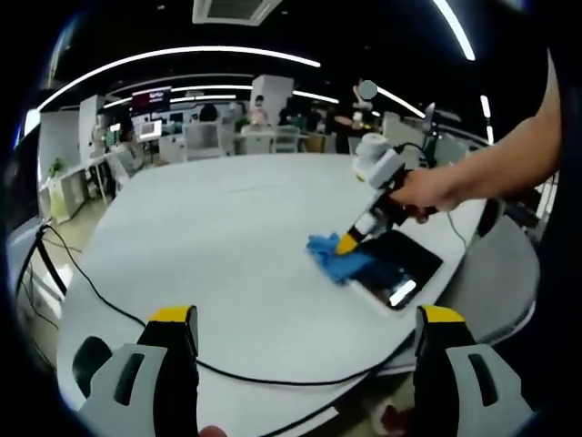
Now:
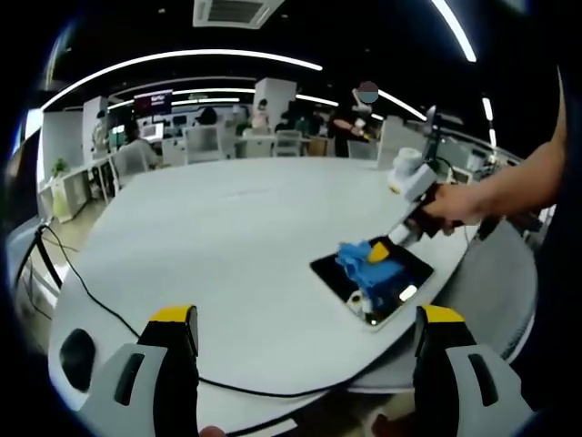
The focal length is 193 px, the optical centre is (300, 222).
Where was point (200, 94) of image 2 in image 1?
[197, 91]
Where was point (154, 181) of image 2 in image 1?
[153, 179]
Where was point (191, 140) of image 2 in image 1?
[190, 137]
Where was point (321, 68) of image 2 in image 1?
[319, 65]
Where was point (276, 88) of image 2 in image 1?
[274, 85]
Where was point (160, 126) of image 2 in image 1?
[158, 123]
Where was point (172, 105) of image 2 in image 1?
[170, 102]
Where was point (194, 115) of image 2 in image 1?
[190, 112]
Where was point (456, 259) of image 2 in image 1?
[459, 252]
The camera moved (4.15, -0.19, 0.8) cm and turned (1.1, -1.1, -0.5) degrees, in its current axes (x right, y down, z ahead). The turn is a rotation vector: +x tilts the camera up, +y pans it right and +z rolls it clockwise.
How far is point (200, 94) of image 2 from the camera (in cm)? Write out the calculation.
In image 1: (197, 91)
Lens distortion: too large to triangulate
Depth ≈ 237.1 cm
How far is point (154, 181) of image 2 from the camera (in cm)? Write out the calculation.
In image 1: (153, 179)
Lens distortion: too large to triangulate
Depth ≈ 69.4 cm
